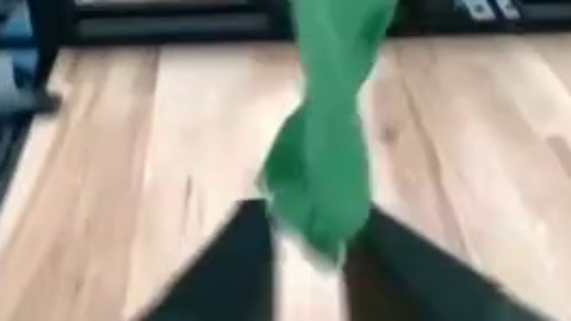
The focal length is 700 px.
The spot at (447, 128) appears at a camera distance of 0.56 m.
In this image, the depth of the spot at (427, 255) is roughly 0.09 m.
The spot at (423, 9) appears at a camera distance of 0.67 m.
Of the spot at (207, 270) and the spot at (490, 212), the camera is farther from the spot at (490, 212).
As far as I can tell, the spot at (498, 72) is 0.63 m from the camera.
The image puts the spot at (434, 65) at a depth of 0.63 m.
